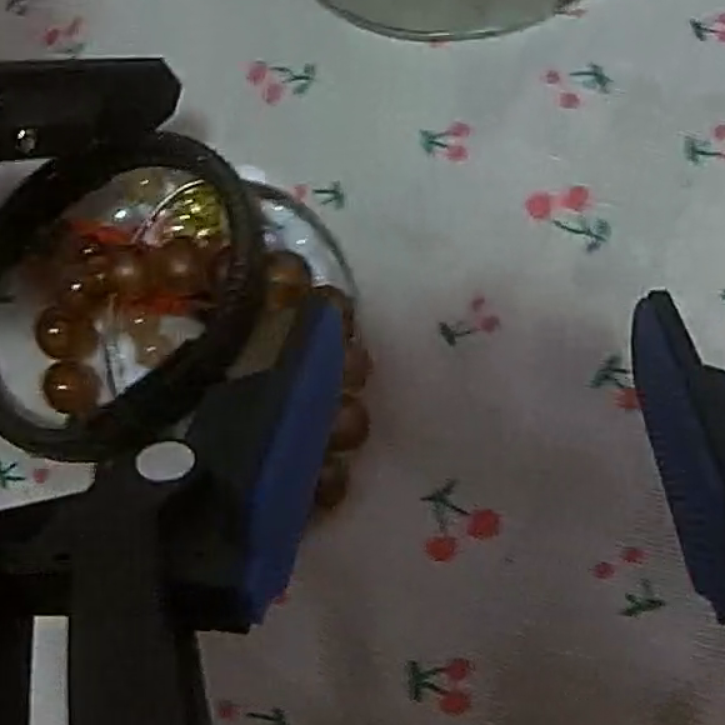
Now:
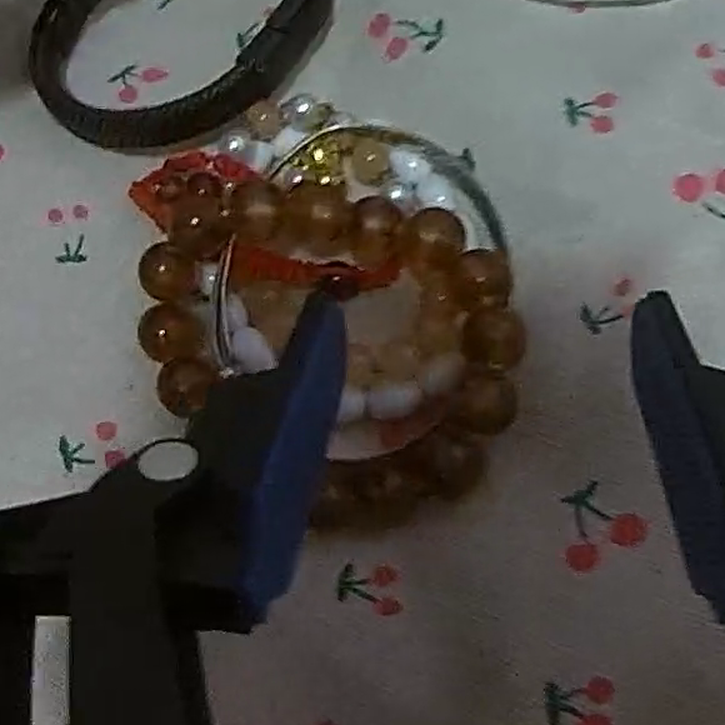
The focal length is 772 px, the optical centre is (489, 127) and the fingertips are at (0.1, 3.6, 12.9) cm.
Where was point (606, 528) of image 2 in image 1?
[464, 522]
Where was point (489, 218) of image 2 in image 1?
[338, 255]
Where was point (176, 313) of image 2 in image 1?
[72, 368]
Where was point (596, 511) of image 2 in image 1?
[454, 508]
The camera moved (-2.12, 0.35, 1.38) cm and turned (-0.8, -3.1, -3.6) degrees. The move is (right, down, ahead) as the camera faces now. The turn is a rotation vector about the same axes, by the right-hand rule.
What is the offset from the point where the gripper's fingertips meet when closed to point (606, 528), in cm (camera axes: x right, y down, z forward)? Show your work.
In image 1: (464, 522)
Lens distortion: too large to triangulate
Estimated depth ≈ 11.3 cm
Right of the camera ≈ 1.9 cm
Down from the camera ≈ 6.6 cm
From the fingertips = (right, down, depth) - fingertips = (1.9, 6.6, 11.3) - (0.1, 3.6, 12.9) = (1.8, 3.0, -1.6) cm
Would the fingertips close on that exact spot? no
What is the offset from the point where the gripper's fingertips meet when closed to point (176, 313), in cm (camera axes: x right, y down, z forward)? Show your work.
In image 1: (72, 368)
Lens distortion: too large to triangulate
Estimated depth ≈ 13.1 cm
Right of the camera ≈ -5.8 cm
Down from the camera ≈ 3.4 cm
From the fingertips = (right, down, depth) - fingertips = (-5.8, 3.4, 13.1) - (0.1, 3.6, 12.9) = (-5.9, -0.2, 0.2) cm
Would the fingertips close on that exact spot? no
